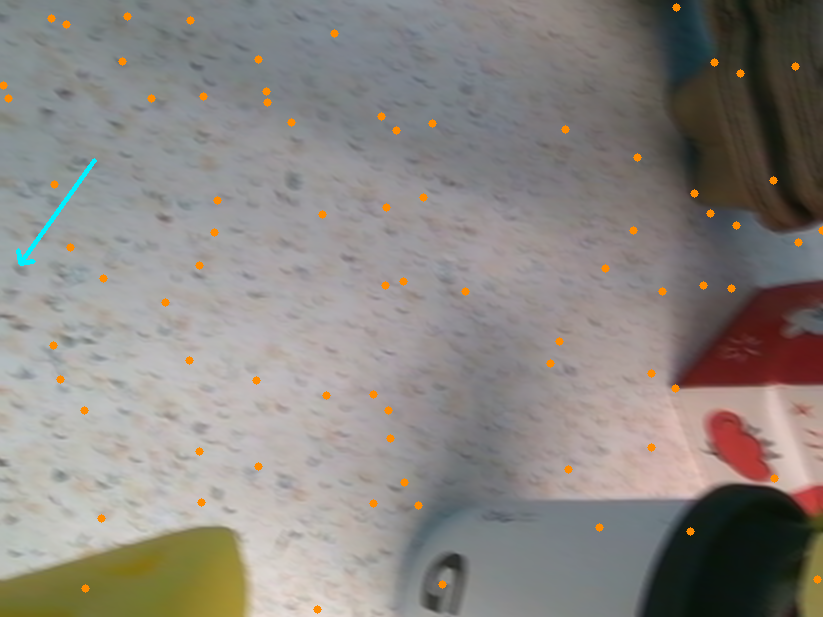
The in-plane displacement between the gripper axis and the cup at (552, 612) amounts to 8mm to the right and 86mm down.
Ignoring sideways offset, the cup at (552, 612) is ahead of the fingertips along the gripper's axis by 65mm.
